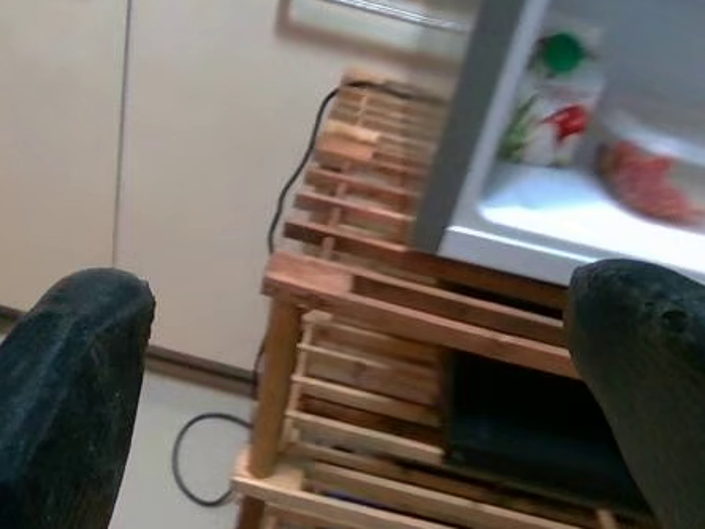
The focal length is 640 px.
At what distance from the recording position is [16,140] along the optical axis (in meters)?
0.869

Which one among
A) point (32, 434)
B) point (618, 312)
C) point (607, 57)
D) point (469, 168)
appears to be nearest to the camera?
point (32, 434)

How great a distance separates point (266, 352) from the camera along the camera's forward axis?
1.311 feet

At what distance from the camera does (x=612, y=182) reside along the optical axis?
47.1 cm

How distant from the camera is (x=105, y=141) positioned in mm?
858

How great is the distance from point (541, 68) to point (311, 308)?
0.244 m

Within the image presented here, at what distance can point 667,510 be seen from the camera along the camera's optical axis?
3.23 inches

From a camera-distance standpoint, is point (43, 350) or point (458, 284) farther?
point (458, 284)

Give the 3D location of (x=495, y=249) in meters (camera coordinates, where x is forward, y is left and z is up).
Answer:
(0.403, -0.088, 0.010)

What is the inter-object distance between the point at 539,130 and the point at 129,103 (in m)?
0.572

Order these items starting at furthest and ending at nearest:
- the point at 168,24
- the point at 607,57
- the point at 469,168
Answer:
the point at 168,24 → the point at 607,57 → the point at 469,168

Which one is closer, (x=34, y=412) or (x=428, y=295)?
(x=34, y=412)

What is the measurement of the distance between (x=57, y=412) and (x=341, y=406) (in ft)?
1.759

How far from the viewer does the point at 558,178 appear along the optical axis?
0.480 meters

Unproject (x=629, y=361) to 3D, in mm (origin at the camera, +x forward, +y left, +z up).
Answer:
(87, -36, -13)

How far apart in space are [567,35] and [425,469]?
349mm

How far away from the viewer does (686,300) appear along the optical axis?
8.0 cm

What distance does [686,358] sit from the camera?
7.5 cm

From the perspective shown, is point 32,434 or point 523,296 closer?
point 32,434

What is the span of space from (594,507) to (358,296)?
0.920 feet

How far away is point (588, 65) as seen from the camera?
0.462 m

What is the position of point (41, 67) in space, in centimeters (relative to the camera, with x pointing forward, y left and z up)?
(81.3, 41.0, 26.1)

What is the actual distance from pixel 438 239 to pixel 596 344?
31.1 centimetres
